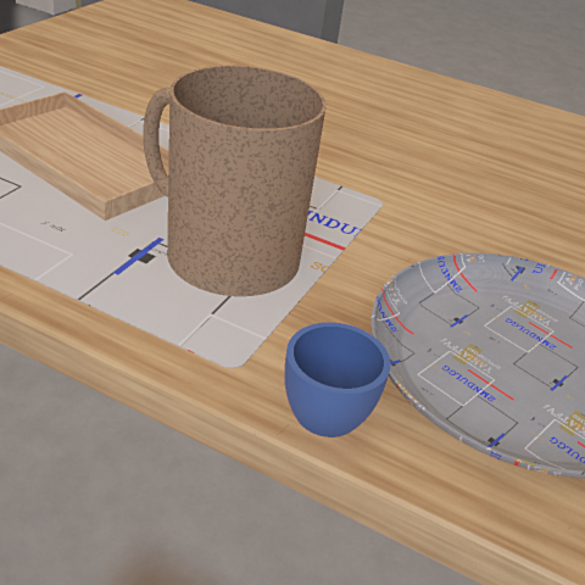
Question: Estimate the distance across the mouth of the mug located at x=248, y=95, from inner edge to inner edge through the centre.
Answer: 8.4cm

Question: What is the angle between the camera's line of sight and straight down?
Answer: 53 deg

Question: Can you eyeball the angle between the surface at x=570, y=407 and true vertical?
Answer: 90 deg

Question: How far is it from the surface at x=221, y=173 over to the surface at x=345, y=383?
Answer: 13.0cm

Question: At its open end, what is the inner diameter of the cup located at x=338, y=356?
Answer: 4.4cm

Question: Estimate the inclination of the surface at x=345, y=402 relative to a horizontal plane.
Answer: 88 deg

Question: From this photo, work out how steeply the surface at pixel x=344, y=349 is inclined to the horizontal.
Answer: 85 deg

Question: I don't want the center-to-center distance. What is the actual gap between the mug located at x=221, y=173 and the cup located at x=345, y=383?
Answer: 7.4cm

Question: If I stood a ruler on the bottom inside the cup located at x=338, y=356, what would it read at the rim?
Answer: 3.7cm

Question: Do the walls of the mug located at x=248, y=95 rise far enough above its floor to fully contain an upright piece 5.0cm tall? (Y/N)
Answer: Y

